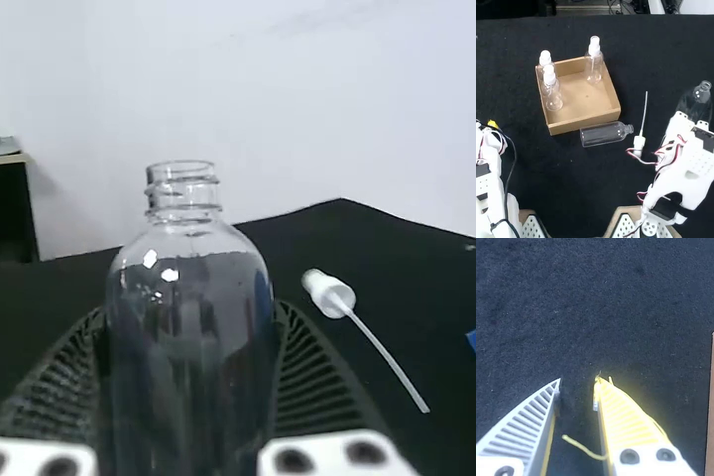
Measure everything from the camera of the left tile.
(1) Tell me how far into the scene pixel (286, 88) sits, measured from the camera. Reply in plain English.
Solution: Roughly 63.5 centimeters from the viewpoint.
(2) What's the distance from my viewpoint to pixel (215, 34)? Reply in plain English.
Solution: Roughly 76.3 centimeters from the viewpoint.
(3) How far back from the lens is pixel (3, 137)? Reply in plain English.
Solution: The depth is 153.0 centimeters.
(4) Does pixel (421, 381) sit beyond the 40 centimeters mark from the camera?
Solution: No
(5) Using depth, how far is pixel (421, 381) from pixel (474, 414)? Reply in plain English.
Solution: They're about 2.7 centimeters apart.
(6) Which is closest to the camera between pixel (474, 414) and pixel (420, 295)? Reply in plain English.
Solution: The nearer one is pixel (474, 414).
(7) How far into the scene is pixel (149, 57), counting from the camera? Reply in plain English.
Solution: Somewhere near 100.5 centimeters.
